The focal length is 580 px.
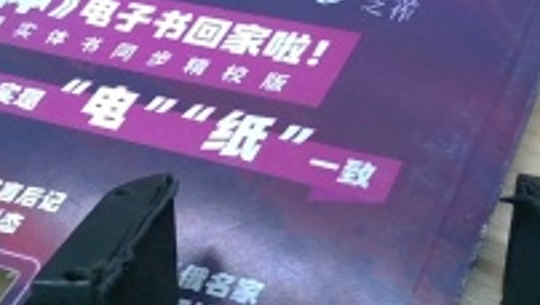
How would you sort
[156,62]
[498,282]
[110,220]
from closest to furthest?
[110,220] < [498,282] < [156,62]

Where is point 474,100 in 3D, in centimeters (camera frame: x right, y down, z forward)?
(4.3, -1.1, 12.0)

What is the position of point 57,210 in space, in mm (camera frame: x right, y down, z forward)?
(-43, 12, 120)

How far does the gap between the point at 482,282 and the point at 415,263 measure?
15 mm

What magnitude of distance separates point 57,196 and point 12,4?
0.206 feet

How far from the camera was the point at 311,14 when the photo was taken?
13.9cm

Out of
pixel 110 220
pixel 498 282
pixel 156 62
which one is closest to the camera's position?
pixel 110 220

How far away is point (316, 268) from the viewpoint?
10.5 cm

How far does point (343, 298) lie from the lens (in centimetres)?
10.1

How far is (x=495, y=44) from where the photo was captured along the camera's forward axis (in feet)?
0.41

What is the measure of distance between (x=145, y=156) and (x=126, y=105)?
0.050ft

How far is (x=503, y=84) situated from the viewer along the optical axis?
12.1 cm

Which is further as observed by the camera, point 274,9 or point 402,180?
point 274,9

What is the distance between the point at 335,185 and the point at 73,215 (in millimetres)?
53

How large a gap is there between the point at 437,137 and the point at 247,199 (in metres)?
0.04

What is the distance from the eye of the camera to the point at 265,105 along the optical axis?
126 millimetres

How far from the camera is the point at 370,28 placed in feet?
0.44

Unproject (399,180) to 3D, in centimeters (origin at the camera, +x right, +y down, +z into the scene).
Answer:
(2.5, 0.5, 11.2)

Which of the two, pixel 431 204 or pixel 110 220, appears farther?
pixel 431 204

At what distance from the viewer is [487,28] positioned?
129 millimetres

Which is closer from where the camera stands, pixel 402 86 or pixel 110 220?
pixel 110 220

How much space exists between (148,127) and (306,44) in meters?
0.04

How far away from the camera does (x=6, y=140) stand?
0.433ft
